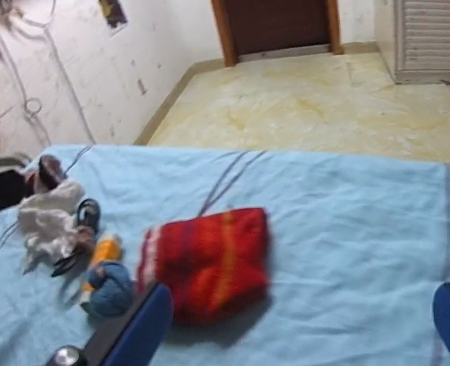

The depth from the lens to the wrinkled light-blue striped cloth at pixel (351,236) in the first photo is 18.7 centimeters.
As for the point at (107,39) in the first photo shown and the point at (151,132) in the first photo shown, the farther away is the point at (151,132) in the first photo shown.
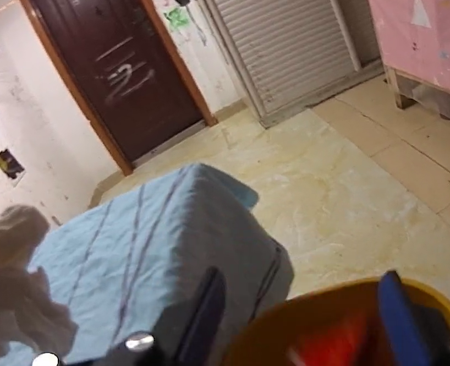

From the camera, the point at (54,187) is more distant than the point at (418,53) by 101.2 centimeters.
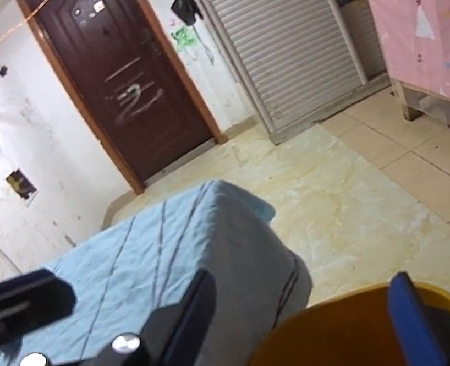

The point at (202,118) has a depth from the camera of 274.5 centimeters.
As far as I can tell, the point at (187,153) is 287.5 centimeters from the camera.
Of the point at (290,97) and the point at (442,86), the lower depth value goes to the point at (442,86).
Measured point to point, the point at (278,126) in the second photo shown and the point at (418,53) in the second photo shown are 106.4 centimeters apart.
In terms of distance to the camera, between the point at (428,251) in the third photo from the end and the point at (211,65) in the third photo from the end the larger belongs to the point at (211,65) in the third photo from the end.
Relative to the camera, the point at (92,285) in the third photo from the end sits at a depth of 18.4 centimeters.
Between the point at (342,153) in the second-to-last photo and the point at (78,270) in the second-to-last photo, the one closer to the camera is the point at (78,270) in the second-to-last photo.
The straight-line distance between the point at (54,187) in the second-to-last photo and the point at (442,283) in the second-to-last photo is 236.1 centimeters.
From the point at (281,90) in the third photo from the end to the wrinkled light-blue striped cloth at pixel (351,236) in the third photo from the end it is 197.2 centimeters.
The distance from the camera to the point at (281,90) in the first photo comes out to 204.3 centimeters.
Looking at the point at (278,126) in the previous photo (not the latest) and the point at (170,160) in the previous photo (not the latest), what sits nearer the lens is the point at (278,126) in the previous photo (not the latest).
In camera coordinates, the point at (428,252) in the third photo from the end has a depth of 16.0 centimeters.
